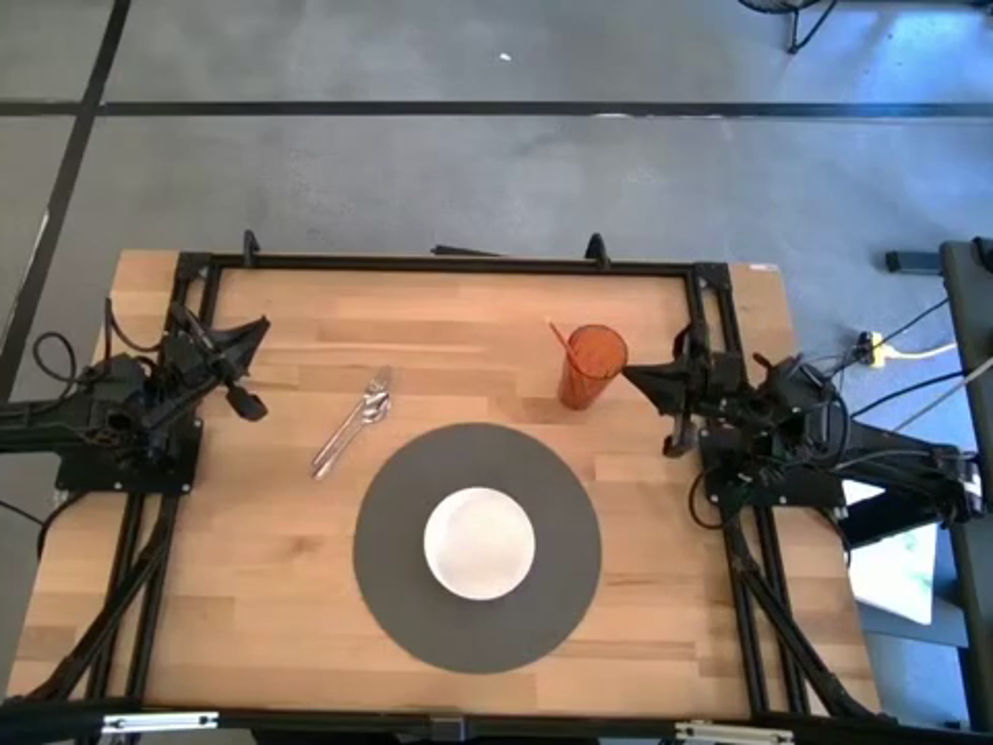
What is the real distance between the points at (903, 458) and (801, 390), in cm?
20.1
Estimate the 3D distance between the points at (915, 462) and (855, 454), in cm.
6.7
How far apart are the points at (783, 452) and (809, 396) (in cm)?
17.3
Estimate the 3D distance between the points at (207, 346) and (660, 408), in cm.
60.6
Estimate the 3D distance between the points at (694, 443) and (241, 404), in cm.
56.2
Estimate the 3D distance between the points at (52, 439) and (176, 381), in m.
0.231
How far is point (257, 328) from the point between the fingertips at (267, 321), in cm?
1.6
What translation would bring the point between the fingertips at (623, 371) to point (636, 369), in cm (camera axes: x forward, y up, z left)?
-0.6, 0.3, -1.5
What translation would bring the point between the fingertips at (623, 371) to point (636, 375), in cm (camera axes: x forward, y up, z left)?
-1.0, -0.5, -1.3
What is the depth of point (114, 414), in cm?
82.0
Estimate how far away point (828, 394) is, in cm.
77.0
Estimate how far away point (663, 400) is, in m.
0.869
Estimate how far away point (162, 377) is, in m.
0.846
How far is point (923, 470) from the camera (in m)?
0.845
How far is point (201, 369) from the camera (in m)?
0.806
